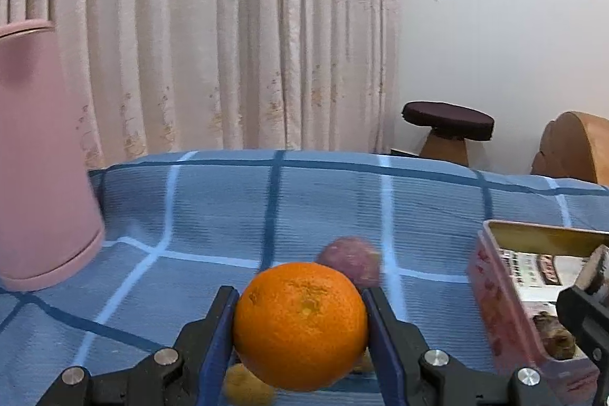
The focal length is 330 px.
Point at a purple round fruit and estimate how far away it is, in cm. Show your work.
Location: (351, 256)
Edge pixels: (330, 244), (380, 275)
Size in the image = sqrt((380 - 330)^2 + (275 - 244)^2) = 59 px
Physical size ≈ 4.0 cm
Depth = focal length * physical size / size in the image = 330 * 4.0 / 59 = 22.4 cm
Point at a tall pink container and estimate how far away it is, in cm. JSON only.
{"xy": [40, 225], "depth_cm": 21.5}
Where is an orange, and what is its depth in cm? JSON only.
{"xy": [301, 318], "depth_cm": 9.3}
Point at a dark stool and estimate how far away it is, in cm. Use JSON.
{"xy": [454, 124], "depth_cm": 175.4}
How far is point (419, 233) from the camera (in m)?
0.277
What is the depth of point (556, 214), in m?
0.267
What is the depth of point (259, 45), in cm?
118.1
